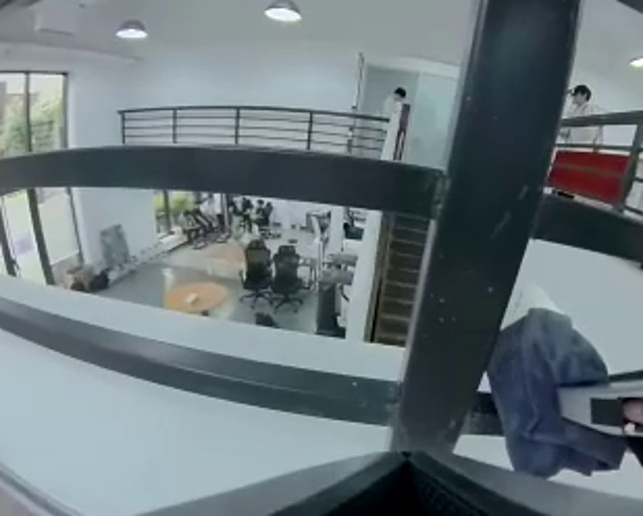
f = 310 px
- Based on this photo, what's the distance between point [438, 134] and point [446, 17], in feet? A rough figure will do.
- 9 feet
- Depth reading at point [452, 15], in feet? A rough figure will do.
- 15 feet
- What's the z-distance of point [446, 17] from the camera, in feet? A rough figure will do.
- 16 feet
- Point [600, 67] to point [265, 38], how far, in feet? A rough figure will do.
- 21 feet
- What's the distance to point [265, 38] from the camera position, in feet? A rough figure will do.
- 19 feet
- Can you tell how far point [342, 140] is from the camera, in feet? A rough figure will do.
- 20 feet
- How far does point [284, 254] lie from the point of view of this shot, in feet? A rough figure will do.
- 21 feet
